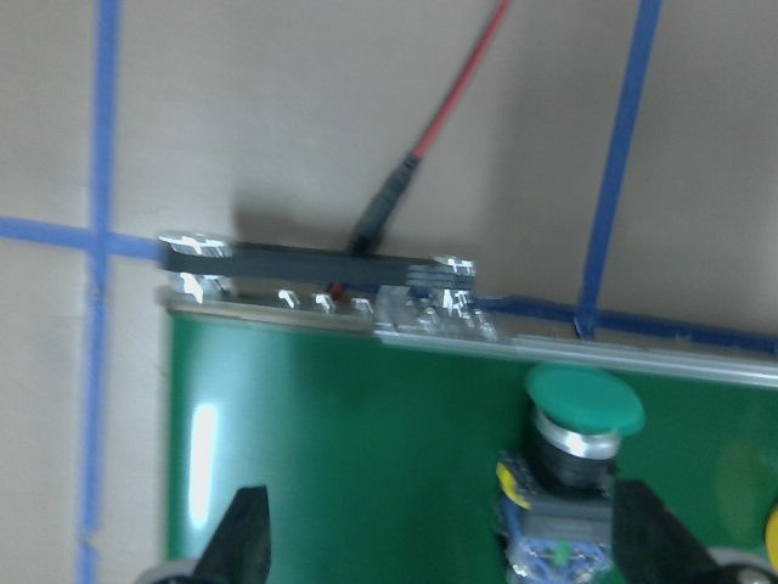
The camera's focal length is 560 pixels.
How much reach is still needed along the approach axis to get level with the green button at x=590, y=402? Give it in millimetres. 57 mm.
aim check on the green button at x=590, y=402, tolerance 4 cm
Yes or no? No
